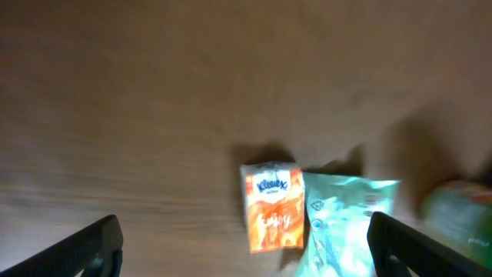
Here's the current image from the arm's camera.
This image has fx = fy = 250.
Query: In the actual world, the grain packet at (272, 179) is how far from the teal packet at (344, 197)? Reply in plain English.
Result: 6.7 cm or so.
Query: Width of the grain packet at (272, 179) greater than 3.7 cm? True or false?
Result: True.
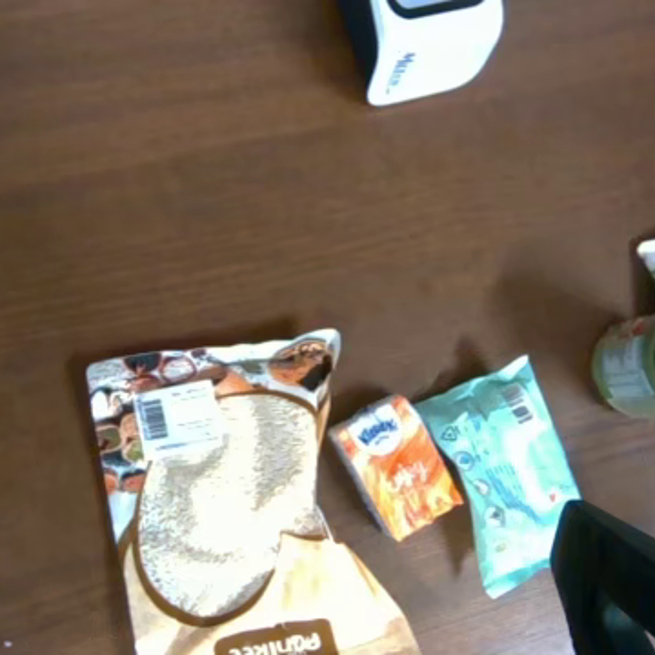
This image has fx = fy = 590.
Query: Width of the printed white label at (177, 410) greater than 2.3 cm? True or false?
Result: True.
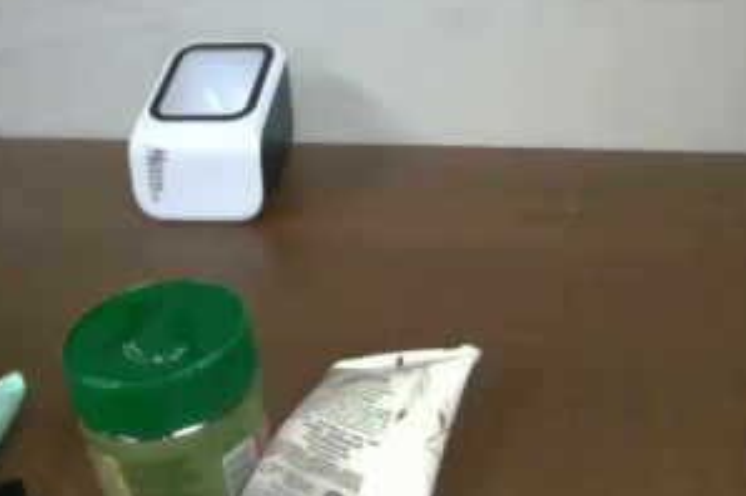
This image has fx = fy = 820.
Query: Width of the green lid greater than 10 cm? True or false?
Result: False.
